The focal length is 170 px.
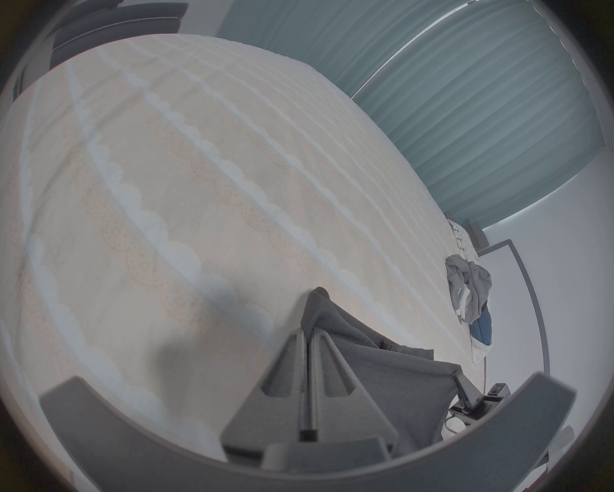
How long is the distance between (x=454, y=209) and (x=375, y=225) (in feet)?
5.449

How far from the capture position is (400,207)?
1.129 feet

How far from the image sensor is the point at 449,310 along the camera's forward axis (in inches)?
13.15

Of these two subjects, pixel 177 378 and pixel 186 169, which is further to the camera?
pixel 186 169

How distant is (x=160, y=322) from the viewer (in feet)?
0.213

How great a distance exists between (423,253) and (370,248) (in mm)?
231

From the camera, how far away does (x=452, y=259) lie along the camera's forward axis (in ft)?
1.489

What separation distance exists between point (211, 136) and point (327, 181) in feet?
0.457

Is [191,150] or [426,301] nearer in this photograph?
[191,150]

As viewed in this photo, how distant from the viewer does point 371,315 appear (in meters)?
0.156

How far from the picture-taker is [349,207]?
207mm

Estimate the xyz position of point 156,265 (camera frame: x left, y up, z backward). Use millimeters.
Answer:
(85, -11, -74)

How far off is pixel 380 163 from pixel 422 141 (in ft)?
3.632

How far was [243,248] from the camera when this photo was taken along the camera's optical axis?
110mm

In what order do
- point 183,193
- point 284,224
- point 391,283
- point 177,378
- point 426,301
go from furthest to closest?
point 426,301
point 391,283
point 284,224
point 183,193
point 177,378

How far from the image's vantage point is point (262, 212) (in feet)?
0.425

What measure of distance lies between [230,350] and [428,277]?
1.208ft

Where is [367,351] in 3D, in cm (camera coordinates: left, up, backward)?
(-5.0, -8.8, -12.0)

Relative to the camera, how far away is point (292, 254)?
0.131m

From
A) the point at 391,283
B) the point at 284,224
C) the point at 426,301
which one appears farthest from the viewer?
the point at 426,301

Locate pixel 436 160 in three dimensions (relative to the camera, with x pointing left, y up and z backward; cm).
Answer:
(-105.9, 69.3, -105.8)

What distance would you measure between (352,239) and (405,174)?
0.631m

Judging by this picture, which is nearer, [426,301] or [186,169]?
[186,169]
